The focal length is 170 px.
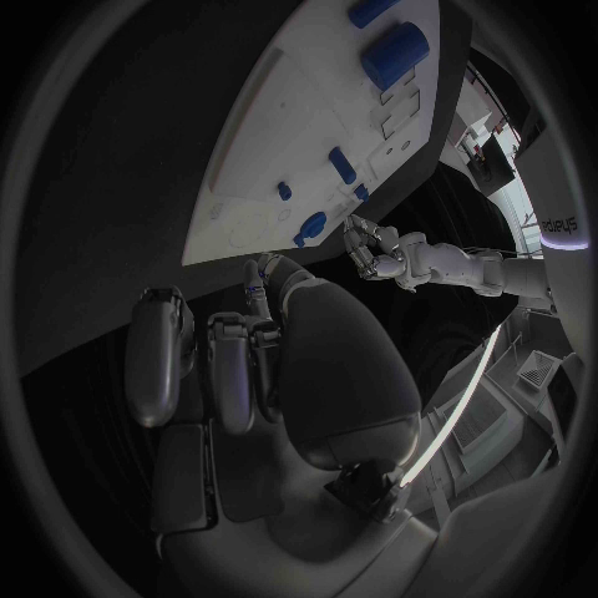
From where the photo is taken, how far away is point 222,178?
11.7 cm

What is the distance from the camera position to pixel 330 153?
0.531 feet

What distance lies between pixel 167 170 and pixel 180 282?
0.529 ft

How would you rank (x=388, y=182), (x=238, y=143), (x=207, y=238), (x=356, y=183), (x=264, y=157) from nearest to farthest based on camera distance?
(x=238, y=143), (x=264, y=157), (x=207, y=238), (x=356, y=183), (x=388, y=182)

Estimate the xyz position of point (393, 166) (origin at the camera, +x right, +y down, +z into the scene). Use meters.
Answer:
(0.216, -0.231, 0.287)

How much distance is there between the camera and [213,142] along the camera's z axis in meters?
0.10

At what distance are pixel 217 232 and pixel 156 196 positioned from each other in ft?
0.29

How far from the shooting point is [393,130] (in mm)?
158

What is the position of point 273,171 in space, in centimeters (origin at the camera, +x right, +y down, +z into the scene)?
(-2.0, -9.9, 14.5)

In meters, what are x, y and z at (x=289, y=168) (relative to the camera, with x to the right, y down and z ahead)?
(-0.005, -0.106, 0.153)

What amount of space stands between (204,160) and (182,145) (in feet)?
0.08

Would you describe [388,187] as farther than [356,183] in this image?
Yes

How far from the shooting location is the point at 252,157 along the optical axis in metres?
0.12

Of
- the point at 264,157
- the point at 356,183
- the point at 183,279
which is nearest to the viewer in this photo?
the point at 264,157

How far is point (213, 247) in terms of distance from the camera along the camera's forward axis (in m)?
0.21

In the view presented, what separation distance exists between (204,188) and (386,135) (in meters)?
0.23

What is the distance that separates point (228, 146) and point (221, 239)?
0.391ft

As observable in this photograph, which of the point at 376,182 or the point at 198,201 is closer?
the point at 198,201

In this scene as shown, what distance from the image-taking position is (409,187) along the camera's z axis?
1.695ft

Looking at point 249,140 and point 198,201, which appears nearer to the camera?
point 249,140

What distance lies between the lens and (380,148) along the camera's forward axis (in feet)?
0.69

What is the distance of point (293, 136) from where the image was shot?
121 millimetres

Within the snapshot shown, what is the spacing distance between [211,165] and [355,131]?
0.565 ft
